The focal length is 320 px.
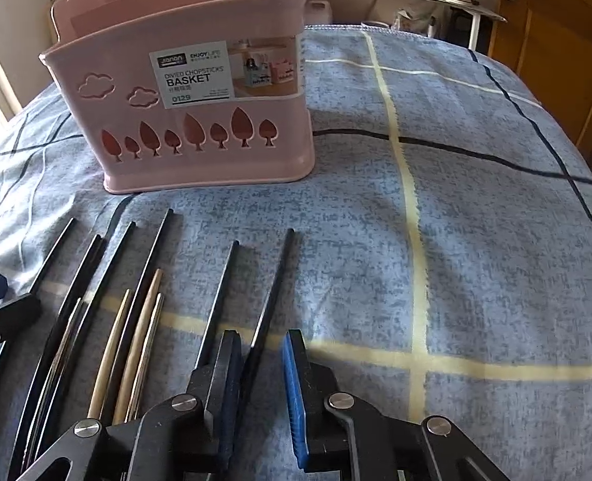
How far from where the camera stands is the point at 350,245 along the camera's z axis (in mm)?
153

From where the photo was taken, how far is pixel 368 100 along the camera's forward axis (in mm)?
248

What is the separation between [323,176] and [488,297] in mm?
114

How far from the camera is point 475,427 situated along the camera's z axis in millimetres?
97

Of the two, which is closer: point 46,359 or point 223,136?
point 46,359

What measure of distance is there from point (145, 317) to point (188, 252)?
4.1 centimetres

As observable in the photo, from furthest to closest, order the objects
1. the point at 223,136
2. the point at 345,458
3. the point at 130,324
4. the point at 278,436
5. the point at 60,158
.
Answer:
the point at 60,158, the point at 223,136, the point at 130,324, the point at 278,436, the point at 345,458

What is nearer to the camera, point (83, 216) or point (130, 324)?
point (130, 324)

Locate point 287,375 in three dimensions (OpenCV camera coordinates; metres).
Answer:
(-0.002, 0.045, 0.099)

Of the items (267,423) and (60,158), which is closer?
(267,423)

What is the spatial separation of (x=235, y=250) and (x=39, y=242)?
0.140 meters

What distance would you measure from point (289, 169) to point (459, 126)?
15.4 centimetres

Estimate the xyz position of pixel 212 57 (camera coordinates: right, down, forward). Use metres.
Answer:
(-0.037, -0.088, 0.130)

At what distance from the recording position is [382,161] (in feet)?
0.636

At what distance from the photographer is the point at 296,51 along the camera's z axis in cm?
13.3

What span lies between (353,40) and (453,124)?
0.220 metres

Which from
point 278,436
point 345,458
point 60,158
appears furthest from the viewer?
point 60,158

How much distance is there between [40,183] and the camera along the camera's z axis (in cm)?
20.4

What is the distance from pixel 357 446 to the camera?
5.9cm

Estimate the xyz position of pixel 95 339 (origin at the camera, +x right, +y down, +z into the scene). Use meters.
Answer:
(-0.094, 0.046, 0.124)

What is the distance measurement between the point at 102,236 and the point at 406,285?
0.168m

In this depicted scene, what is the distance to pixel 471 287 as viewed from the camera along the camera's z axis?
0.136 meters

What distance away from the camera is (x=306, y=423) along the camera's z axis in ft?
0.227
